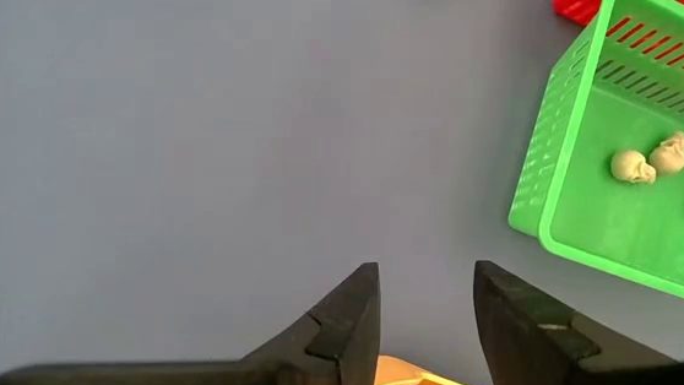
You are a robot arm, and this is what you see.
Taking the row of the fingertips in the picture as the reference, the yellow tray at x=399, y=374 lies below it.
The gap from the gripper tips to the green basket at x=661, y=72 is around 174 millimeters.
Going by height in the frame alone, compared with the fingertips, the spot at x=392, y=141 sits higher.
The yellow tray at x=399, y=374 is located 63 millimeters from the end effector's fingertips.
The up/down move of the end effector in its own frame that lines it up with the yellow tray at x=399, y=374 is 55 millimeters down.
